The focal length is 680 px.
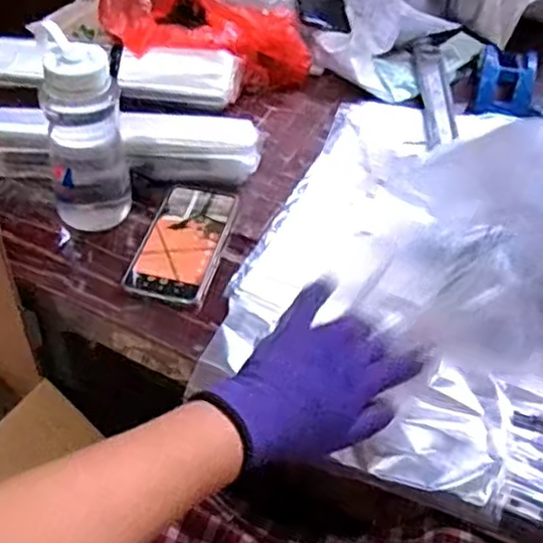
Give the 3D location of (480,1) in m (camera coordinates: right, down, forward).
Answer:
(0.291, -0.378, 1.024)

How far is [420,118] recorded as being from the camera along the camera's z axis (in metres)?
0.89

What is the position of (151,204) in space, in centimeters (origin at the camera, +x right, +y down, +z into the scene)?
(-13.1, -7.3, 74.3)

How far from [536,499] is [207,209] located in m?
0.42

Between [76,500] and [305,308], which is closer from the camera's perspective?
[76,500]

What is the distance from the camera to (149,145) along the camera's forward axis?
723mm

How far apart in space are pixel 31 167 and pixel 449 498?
56.5 centimetres

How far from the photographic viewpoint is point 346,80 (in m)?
0.95

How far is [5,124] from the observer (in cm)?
74.0

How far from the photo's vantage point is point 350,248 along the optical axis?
2.325 ft

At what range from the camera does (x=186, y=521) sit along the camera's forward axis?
1.854 feet

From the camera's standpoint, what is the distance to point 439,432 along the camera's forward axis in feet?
1.86

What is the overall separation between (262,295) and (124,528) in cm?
32.8

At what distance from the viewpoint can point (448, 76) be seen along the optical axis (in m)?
0.96

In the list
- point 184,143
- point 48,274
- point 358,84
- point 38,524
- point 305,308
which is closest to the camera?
point 38,524

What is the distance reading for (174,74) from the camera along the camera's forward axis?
84.0 centimetres

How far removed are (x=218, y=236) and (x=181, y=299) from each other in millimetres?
89

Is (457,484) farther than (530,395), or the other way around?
(530,395)

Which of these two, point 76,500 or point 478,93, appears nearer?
point 76,500

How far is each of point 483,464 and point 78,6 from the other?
0.86 metres

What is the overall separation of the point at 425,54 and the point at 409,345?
1.902 feet

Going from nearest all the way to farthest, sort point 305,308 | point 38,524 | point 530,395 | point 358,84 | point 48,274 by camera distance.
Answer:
point 38,524
point 305,308
point 530,395
point 48,274
point 358,84

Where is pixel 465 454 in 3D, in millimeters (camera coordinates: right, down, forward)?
(155, 147, 554)
